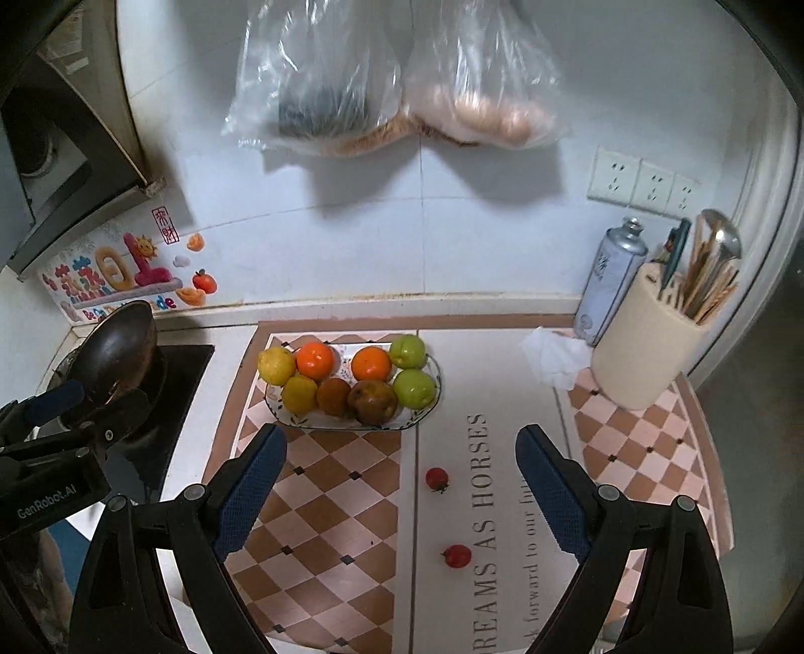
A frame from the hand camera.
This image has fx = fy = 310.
toward the lemon @ x=275, y=361, the camera-relative depth direction for the small red tomato @ x=456, y=555: farther
Taking the green fruit @ x=408, y=350 as reference, the lemon @ x=275, y=361 appears on the left side in the photo.
To place the lemon @ x=275, y=361 at the small red tomato @ x=456, y=555, the robot would have to move it horizontally to the right in the image.
Horizontal move in the image needed to bring the fruit plate @ x=316, y=418 to the small red tomato @ x=456, y=555: right.
the depth move for the fruit plate @ x=316, y=418 to reach the small red tomato @ x=456, y=555, relative to the camera, is closer
the depth move for the small red tomato @ x=456, y=555 to reach the green fruit @ x=408, y=350, relative to the camera, is farther
In this shot, the vertical image direction of the green fruit @ x=408, y=350 with respect to the small red tomato @ x=456, y=555 is up.
